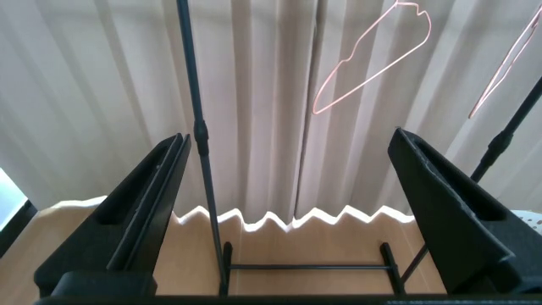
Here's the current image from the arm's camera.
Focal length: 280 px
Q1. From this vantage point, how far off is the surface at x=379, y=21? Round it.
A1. That's 83 cm.

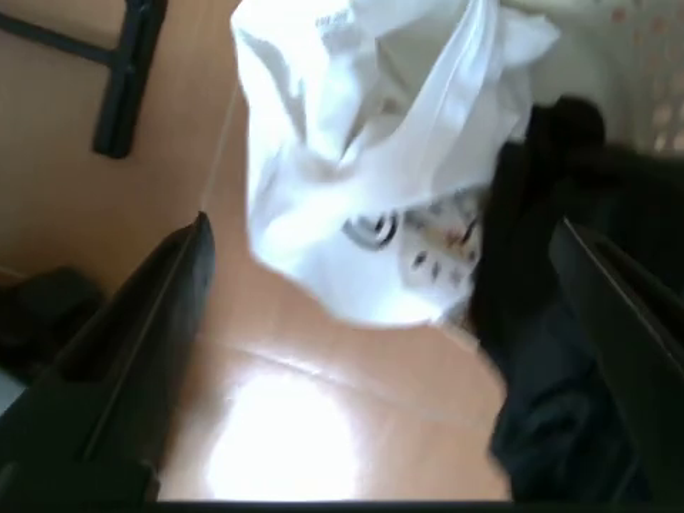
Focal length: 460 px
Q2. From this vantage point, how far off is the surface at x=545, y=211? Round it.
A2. That's 34 cm.

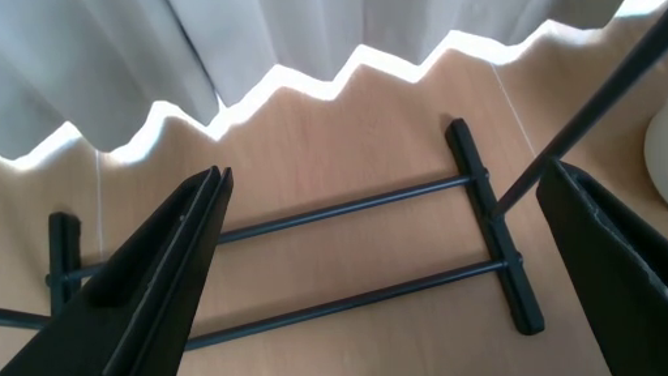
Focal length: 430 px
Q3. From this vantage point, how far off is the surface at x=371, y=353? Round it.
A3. That's 69 cm.

